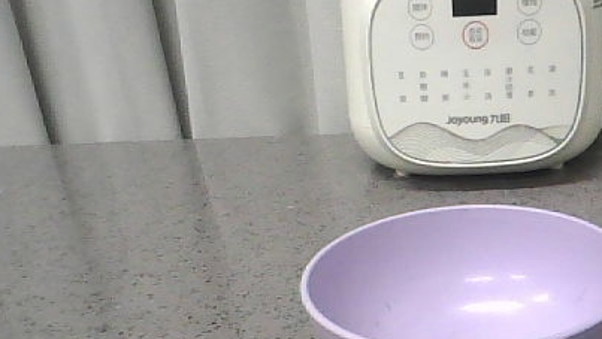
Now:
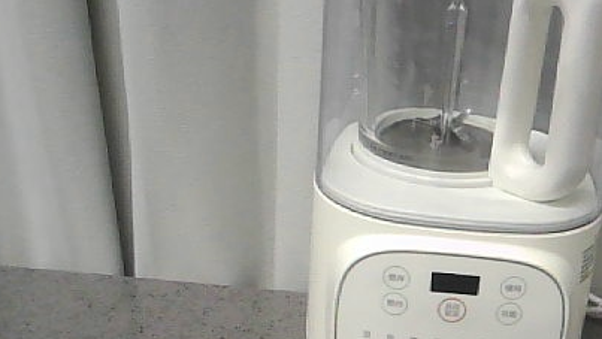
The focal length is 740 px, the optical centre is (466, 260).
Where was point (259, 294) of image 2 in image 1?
[306, 138]
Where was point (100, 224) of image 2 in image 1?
[156, 90]
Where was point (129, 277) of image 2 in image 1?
[187, 139]
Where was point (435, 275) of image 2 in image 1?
out of view
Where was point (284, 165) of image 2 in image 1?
[313, 2]
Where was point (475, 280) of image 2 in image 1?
out of view
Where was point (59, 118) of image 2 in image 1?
out of view
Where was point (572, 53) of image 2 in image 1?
out of view
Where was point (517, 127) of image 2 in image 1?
out of view
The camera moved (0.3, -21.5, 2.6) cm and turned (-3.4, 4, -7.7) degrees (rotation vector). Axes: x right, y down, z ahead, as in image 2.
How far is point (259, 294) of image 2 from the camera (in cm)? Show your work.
Match in image 1: (306, 138)
Lens distortion: small
With the camera's turn undone = (306, 138) rotated by (3.4, -4, 7.7) degrees = (270, 65)
Shift in y = 65 - 294 = -229 px
Pixels from centre = 65 - 260 = -195 px
Depth = (focal length * move down - pixels from centre * move ahead) / shift = (740 * (-21.5) - (-195) * 2.6) / (-229) = (-15910 - (-507)) / (-229) = -15403 / (-229) = 67.3 cm
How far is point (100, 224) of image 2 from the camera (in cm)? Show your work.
Match in image 1: (156, 90)
Lens distortion: small
With the camera's turn undone = (156, 90) rotated by (3.4, -4, 7.7) degrees = (118, -9)
Shift in y = -9 - 224 = -233 px
Pixels from centre = -9 - 260 = -269 px
Depth = (focal length * move down - pixels from centre * move ahead) / shift = (740 * (-21.5) - (-269) * 2.6) / (-233) = (-15910 - (-699.4)) / (-233) = -15210.6 / (-233) = 65.3 cm
